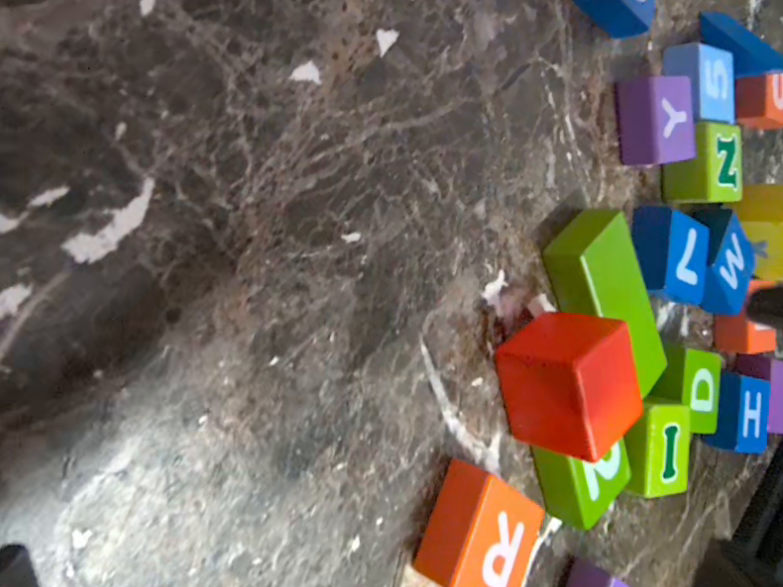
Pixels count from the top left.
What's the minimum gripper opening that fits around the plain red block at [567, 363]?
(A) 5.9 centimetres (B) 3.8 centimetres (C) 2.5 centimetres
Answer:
B
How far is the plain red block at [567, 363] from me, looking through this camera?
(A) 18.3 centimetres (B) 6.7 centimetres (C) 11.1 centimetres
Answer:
A
